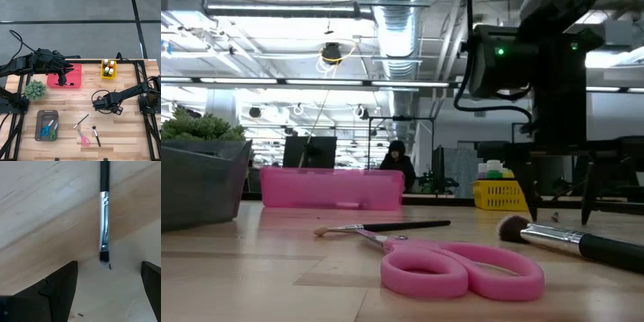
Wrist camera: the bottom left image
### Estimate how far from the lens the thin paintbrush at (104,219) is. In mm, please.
103

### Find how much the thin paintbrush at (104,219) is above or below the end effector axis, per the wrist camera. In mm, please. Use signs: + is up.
+35

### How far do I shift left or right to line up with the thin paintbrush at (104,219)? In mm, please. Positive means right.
-5

